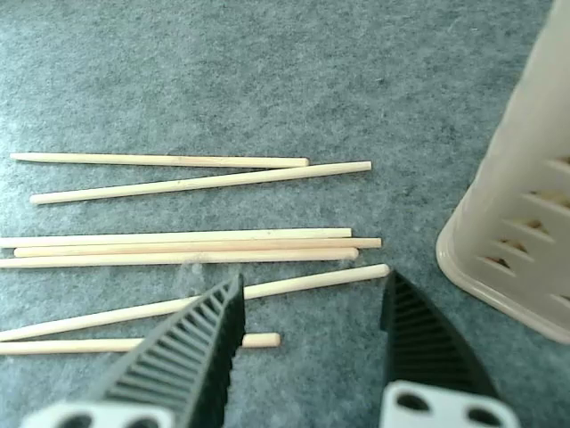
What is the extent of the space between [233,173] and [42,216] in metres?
0.103

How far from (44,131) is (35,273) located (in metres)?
0.087

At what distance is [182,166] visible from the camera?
211 mm

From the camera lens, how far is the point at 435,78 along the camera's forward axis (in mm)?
208

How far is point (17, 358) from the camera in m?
0.182

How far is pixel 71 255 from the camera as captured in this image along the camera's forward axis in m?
0.198

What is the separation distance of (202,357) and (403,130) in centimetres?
15.2

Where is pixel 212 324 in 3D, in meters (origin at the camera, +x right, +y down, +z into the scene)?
(-0.017, 0.028, 0.101)

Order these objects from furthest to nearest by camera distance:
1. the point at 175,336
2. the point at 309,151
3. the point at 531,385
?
the point at 309,151
the point at 531,385
the point at 175,336

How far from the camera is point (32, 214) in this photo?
8.37 inches

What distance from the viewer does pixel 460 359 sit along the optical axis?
0.282 feet

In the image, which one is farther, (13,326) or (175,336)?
(13,326)

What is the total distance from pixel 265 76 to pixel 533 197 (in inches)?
6.27

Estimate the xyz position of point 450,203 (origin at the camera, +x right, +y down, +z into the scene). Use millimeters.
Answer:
(75, -5, 180)

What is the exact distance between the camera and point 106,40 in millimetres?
261

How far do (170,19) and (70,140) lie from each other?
0.330 ft

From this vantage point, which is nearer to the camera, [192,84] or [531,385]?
[531,385]

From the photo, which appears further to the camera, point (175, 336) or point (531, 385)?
point (531, 385)

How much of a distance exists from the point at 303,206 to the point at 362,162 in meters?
0.036

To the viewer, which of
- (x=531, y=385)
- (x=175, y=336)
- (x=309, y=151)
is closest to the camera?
(x=175, y=336)

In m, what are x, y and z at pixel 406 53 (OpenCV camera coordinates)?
(0.067, -0.087, 0.217)

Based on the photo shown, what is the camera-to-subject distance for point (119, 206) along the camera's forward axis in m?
0.206

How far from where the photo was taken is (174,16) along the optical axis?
0.259m
